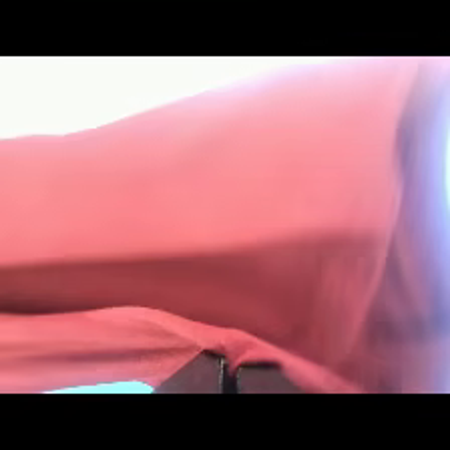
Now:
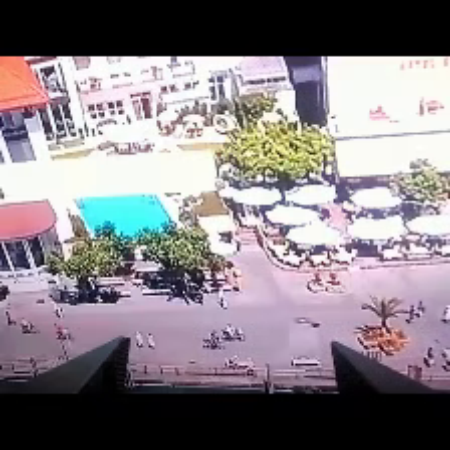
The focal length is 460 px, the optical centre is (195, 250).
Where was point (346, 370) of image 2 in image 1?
on the gripper
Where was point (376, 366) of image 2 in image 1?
on the gripper
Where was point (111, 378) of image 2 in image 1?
on the gripper
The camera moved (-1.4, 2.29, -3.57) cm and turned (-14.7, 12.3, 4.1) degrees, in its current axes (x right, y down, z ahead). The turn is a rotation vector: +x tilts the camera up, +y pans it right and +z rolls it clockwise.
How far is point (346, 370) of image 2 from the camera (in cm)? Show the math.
In image 1: it moves with the camera, so can't triangulate
Estimated depth ~ 14.8 cm
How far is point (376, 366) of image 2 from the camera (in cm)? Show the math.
In image 1: it moves with the camera, so can't triangulate
Estimated depth ~ 13.8 cm
